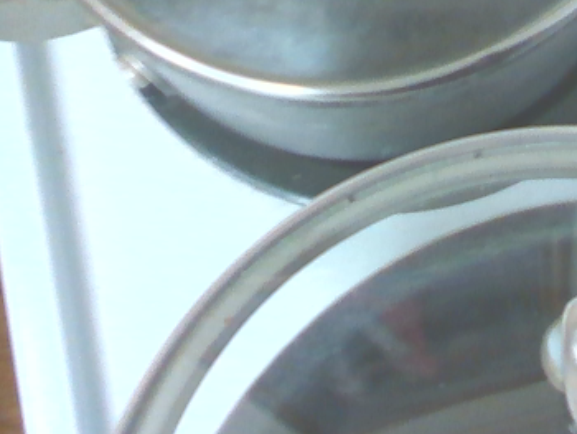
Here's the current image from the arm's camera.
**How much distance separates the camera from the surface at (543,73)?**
I'd say 25.8 cm.

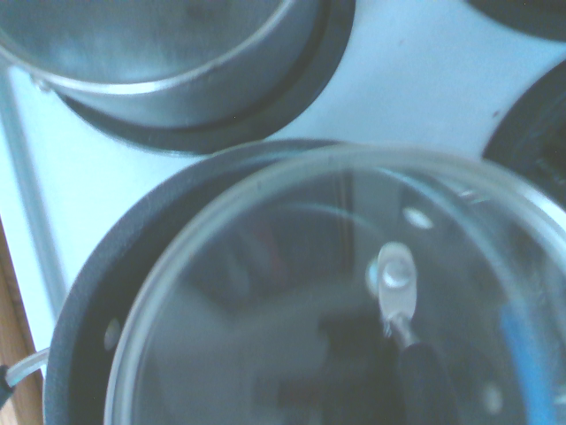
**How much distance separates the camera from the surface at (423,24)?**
I'd say 31.7 cm.

